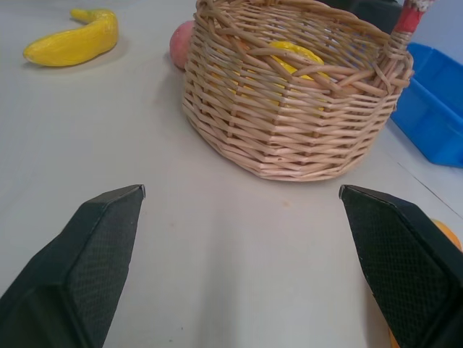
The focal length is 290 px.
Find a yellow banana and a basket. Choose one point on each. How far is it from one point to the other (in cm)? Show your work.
Yellow banana: pixel (69, 47), depth ~ 29.2 cm
Basket: pixel (304, 123), depth ~ 21.1 cm
Offset across the image ~ 23.9 cm
Depth offset = 29.2 - 21.1 = 8.1 cm
Total distance = sqrt(offset across the image**2 + depth offset**2) = sqrt(23.9**2 + 8.1**2) = 25.2 cm
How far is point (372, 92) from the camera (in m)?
0.195
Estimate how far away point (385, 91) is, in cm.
19.8
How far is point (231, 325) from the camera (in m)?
0.158
